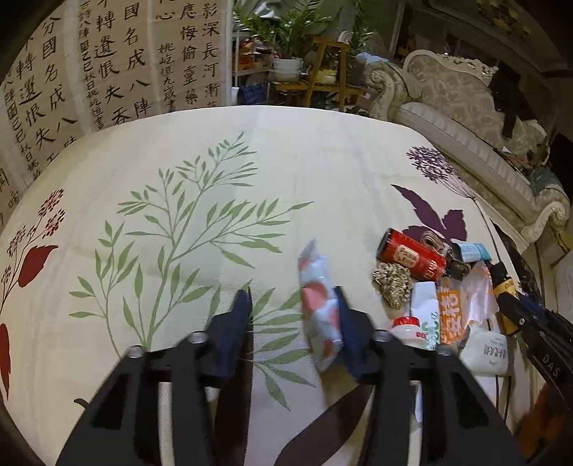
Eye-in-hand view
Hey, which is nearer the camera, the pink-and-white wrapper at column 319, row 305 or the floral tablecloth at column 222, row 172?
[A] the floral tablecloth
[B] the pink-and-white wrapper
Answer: [B]
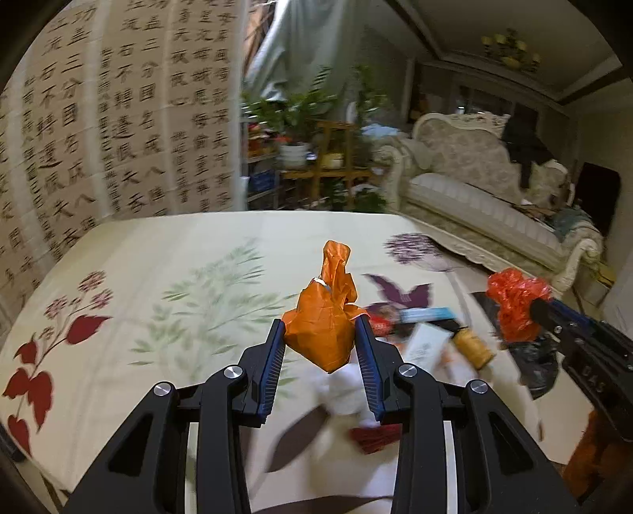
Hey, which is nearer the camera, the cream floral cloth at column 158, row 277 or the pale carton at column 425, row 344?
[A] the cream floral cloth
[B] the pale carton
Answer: [B]
